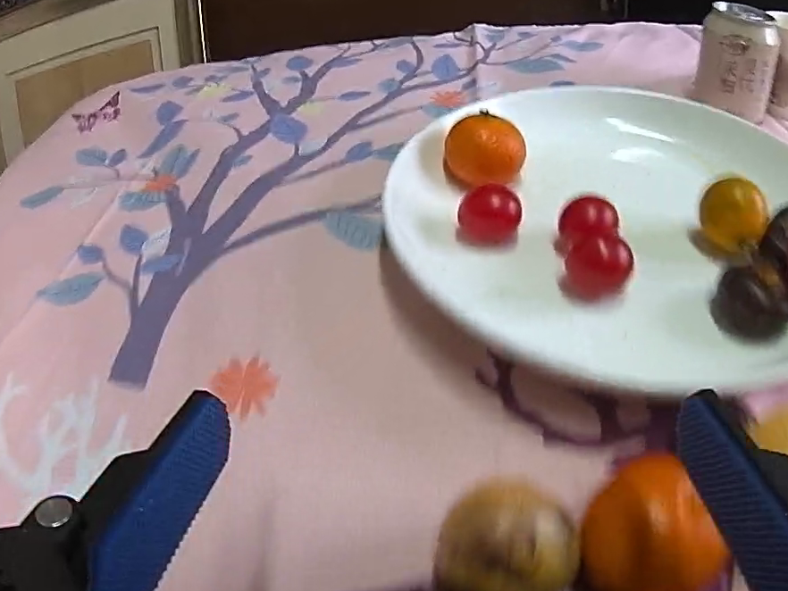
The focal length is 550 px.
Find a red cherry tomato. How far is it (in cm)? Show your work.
Pixel: (487, 218)
Endpoints: (457, 214), (522, 214)
Span in the image = 522 - 457 = 65 px
Real span: about 3.1 cm
Distance from the camera = focal length * real span / span in the image = 550 * 3.1 / 65 = 26.2 cm
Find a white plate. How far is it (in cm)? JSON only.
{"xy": [641, 149], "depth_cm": 34.9}
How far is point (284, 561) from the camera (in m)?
0.159
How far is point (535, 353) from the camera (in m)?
0.183
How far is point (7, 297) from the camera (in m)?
0.251
